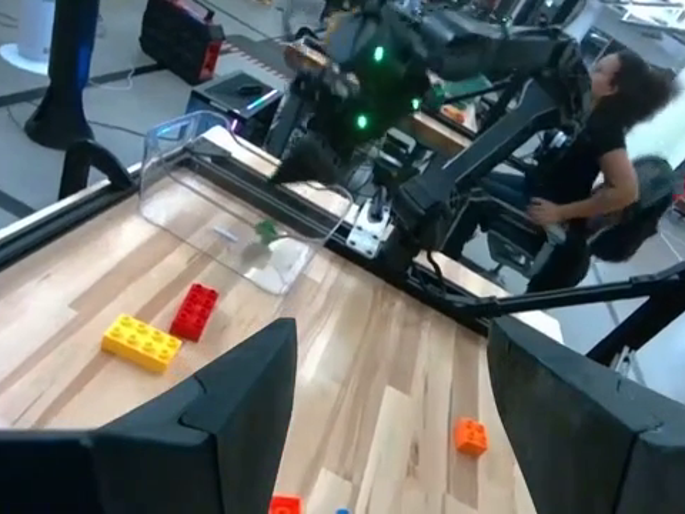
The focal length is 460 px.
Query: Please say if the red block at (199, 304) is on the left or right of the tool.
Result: Left
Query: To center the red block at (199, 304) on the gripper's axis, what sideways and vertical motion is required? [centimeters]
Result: Left by 18.0 cm / down by 15.9 cm
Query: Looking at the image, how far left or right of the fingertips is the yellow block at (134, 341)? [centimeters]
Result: Left by 21.7 cm
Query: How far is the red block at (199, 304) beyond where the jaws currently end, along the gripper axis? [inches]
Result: 14.0 in
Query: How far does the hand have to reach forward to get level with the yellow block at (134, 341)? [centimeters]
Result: 28.0 cm
